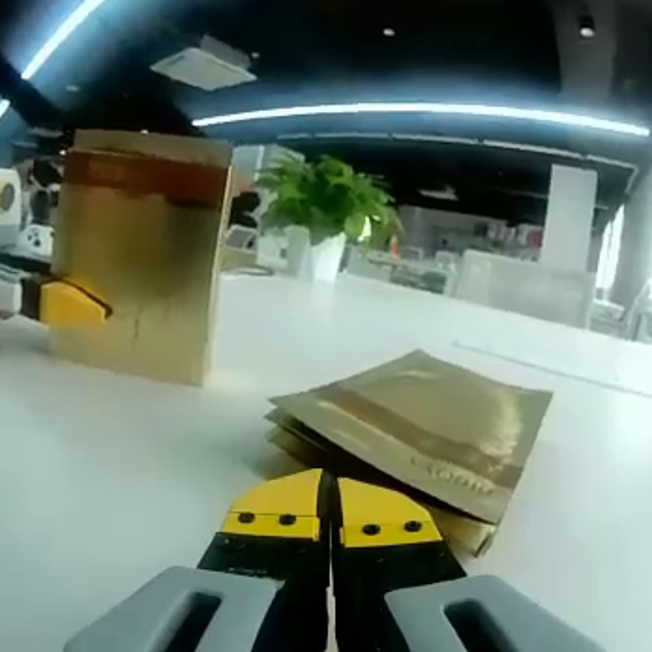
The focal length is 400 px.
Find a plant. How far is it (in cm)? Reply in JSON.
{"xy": [321, 197], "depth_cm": 91.3}
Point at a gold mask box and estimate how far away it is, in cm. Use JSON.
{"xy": [143, 207], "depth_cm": 23.3}
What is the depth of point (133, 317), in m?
0.244
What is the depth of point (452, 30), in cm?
274.4
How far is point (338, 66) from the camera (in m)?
3.646
